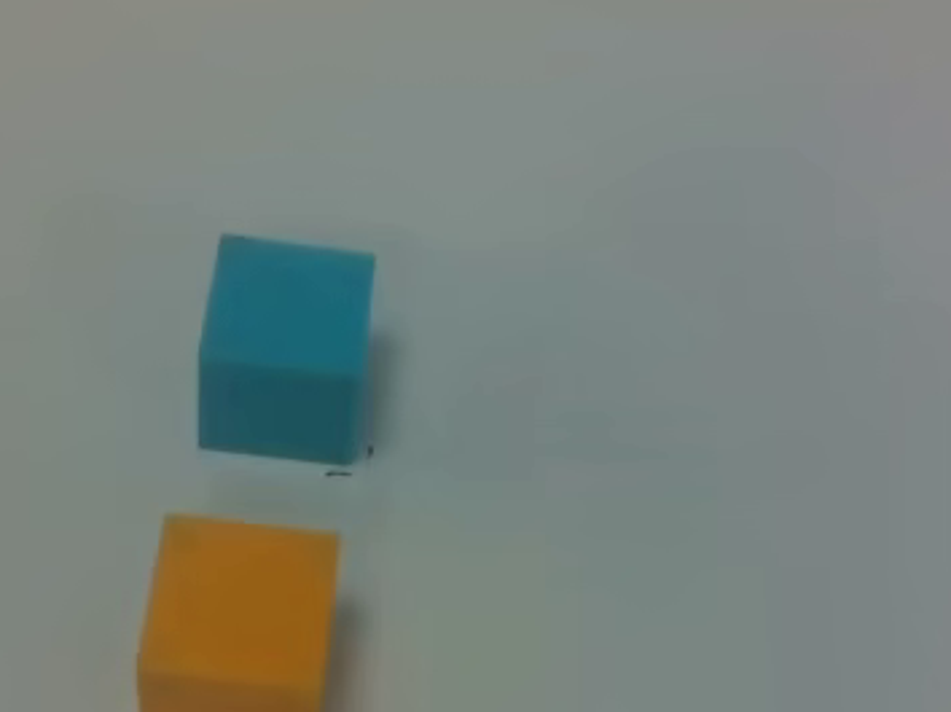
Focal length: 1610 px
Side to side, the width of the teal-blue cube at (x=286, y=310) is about 0.04 m.
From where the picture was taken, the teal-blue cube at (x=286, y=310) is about 0.40 m away.
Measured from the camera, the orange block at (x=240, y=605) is 0.35 m away.
